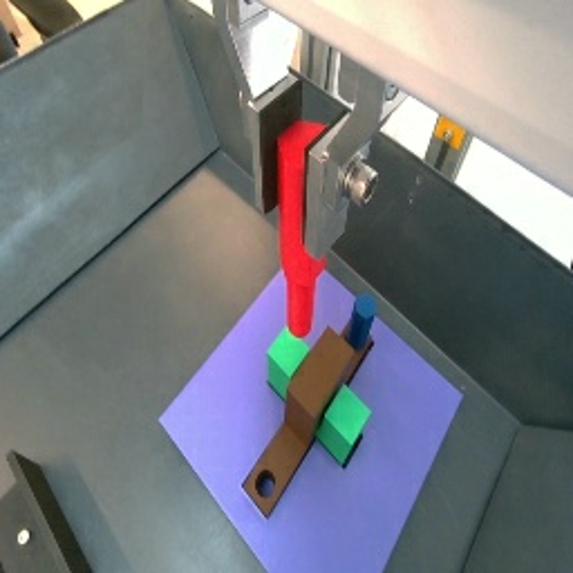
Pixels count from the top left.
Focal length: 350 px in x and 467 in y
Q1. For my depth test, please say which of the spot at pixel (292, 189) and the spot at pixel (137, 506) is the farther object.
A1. The spot at pixel (137, 506)

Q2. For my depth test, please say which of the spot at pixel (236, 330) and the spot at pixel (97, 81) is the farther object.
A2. The spot at pixel (97, 81)

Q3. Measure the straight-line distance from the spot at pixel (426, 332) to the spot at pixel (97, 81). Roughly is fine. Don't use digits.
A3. Five hundred thirty-three millimetres

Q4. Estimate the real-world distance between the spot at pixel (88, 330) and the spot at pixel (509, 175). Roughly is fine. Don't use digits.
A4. Six hundred twenty-five millimetres

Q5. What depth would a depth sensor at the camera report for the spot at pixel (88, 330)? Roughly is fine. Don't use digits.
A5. Four hundred sixty millimetres

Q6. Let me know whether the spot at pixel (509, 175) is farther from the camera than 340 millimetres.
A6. Yes

